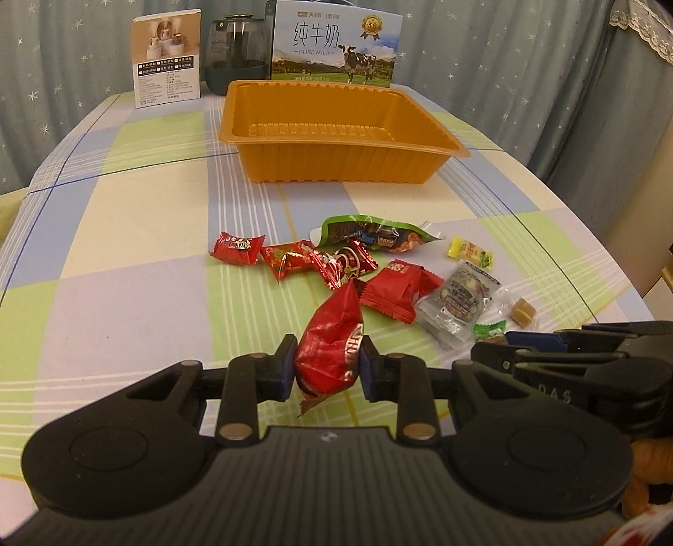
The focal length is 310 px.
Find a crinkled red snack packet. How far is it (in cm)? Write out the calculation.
Position in the image: (330, 349)
Edges: (302, 336), (360, 343)
Size in the image = √((360 − 302)² + (343 − 336)²) = 58 px
Actual size ≈ 2.6 cm
Depth = focal length × actual size ÷ size in the image = 310 × 2.6 ÷ 58 = 13.9 cm
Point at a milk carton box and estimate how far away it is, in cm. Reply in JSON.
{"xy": [337, 42], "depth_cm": 52.1}
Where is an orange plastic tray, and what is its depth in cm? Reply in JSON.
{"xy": [337, 168], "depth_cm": 32.2}
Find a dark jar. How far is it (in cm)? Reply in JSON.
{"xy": [238, 51], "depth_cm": 47.0}
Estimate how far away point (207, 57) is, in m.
0.475
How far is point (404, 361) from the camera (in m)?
0.100
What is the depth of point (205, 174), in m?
0.330
